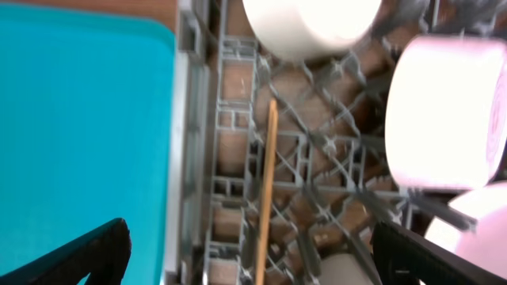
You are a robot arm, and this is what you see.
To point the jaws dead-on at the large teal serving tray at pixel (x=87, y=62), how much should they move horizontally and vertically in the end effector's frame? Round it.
Left: 18 cm, up: 3 cm.
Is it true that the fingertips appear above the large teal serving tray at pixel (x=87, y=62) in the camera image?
No.
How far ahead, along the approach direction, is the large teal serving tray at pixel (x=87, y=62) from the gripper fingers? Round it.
22 cm.
